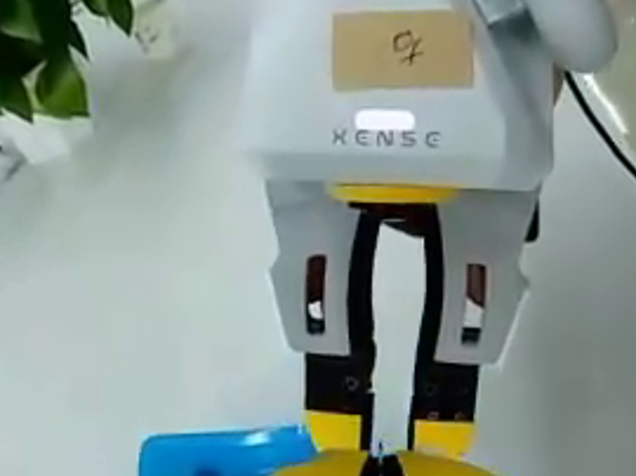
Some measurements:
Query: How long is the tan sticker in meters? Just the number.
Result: 0.025
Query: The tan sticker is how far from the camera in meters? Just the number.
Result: 0.084
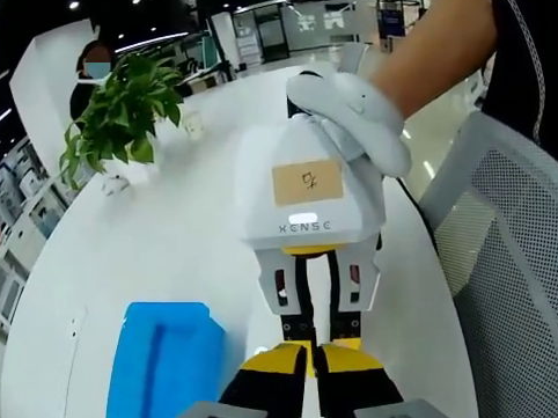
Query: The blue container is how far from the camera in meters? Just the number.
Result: 0.218
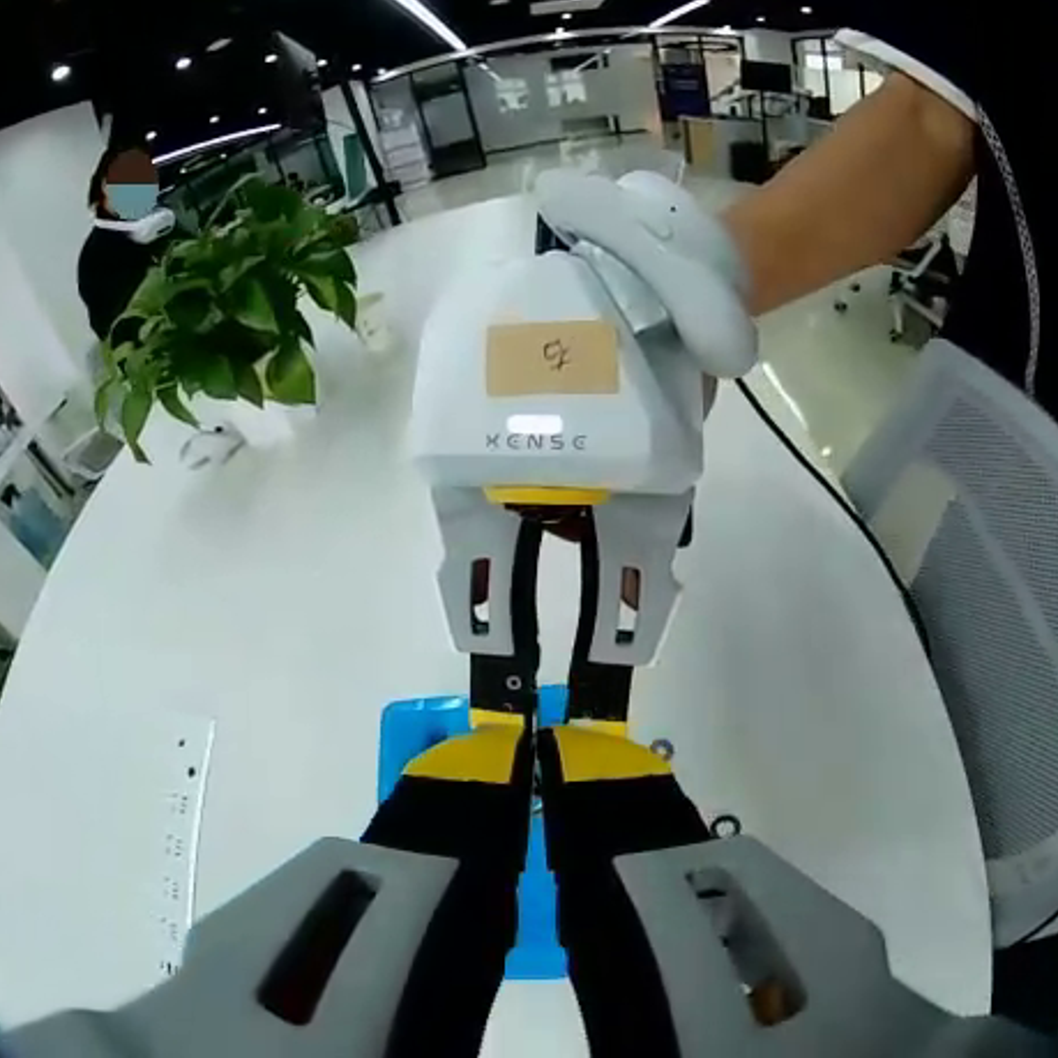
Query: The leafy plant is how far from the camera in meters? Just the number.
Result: 0.396
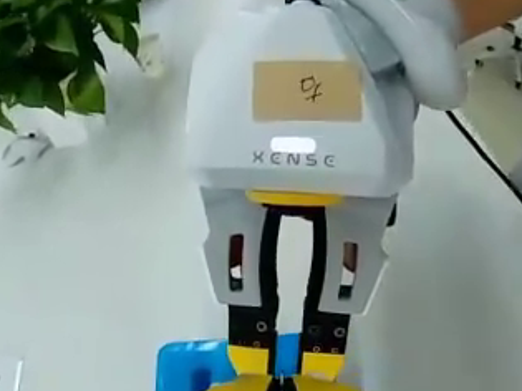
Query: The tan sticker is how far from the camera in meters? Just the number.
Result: 0.076
